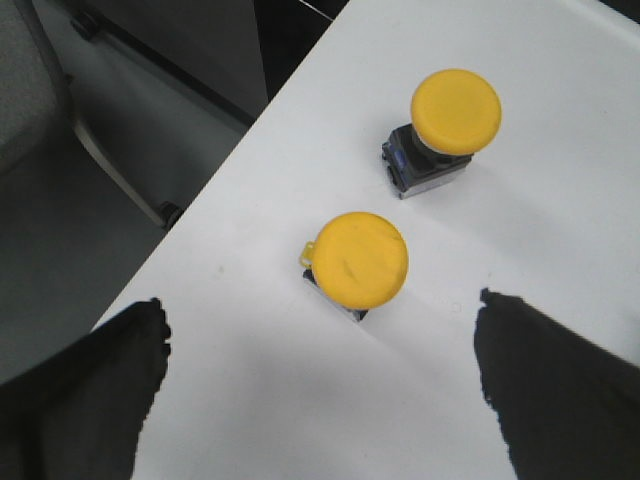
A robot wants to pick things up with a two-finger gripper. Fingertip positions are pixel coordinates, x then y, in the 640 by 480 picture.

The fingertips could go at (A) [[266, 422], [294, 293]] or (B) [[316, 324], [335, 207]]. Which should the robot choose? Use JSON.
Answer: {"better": "B", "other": "finger_hits_object"}

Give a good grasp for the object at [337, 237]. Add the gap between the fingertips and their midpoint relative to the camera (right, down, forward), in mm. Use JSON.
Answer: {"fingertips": [[297, 231], [411, 308]], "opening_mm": 61, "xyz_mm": [15, 23, 219]}

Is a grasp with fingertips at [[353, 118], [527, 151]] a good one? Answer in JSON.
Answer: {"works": true}

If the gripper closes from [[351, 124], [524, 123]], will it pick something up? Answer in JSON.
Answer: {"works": true}

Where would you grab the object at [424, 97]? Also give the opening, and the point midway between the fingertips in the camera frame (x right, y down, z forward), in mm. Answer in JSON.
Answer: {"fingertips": [[385, 104], [494, 171]], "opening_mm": 61, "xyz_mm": [56, -38, 235]}

